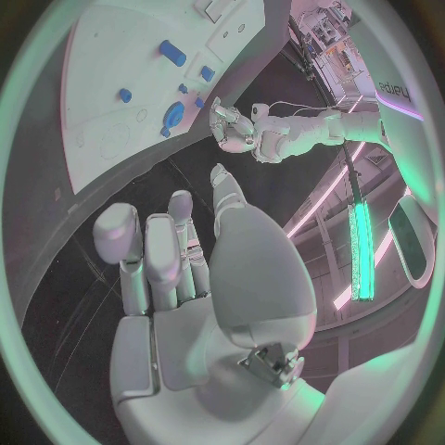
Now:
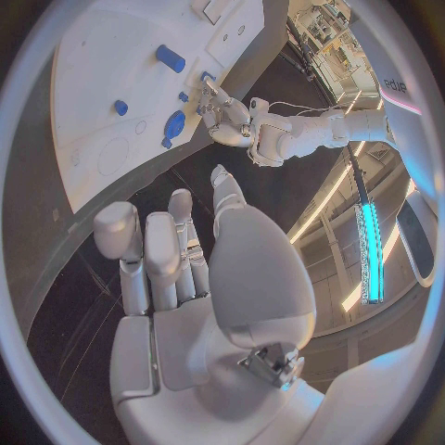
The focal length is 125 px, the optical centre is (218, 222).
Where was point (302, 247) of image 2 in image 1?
[296, 244]
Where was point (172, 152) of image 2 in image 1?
[171, 141]
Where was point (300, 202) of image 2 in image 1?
[296, 199]
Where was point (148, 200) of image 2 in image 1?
[146, 189]
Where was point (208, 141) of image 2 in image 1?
[206, 133]
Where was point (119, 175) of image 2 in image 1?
[119, 160]
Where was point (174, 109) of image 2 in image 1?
[174, 100]
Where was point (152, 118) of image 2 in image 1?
[153, 107]
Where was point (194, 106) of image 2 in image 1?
[193, 97]
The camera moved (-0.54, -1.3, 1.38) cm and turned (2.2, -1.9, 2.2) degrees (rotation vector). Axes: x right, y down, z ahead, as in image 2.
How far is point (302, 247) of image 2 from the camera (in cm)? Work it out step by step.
Same point in image 1: (296, 244)
Lens distortion: too large to triangulate
Depth by eye ~ 228.1 cm
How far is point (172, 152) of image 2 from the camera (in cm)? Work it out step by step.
Same point in image 1: (171, 141)
Lens distortion: too large to triangulate
Depth by eye ~ 36.5 cm
